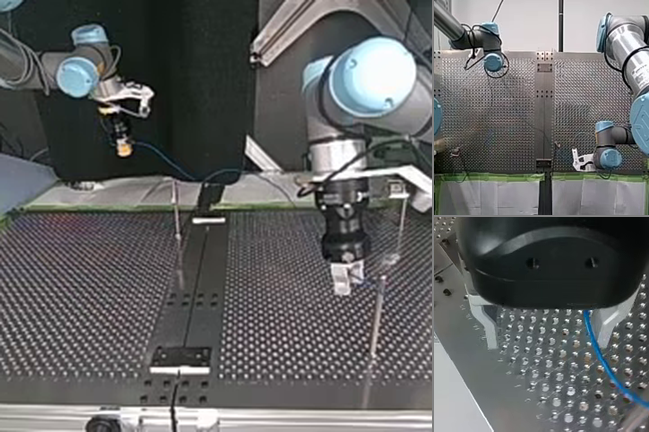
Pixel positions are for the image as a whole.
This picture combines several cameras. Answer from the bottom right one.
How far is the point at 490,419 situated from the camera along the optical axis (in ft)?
0.95

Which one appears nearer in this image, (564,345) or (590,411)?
(590,411)

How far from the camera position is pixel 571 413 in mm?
281

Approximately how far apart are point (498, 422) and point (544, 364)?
3.20 inches

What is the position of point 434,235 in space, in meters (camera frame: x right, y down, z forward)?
(-0.177, -0.147, 0.447)

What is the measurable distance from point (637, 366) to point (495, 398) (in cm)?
15.8

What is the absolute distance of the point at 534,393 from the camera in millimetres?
296

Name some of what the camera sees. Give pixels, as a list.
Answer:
- blue cable [605, 366]

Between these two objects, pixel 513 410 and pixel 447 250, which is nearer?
pixel 513 410

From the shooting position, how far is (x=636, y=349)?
1.002 feet

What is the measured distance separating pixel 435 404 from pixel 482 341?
0.348 feet

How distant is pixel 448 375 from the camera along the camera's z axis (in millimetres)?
368

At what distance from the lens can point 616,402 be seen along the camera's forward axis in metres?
0.28

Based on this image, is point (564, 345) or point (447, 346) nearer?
point (564, 345)

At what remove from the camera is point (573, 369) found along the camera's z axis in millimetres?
303

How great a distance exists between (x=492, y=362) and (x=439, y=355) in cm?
11.5

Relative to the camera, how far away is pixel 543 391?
11.74 inches

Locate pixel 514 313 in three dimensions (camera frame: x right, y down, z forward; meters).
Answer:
(-0.035, -0.014, 0.350)
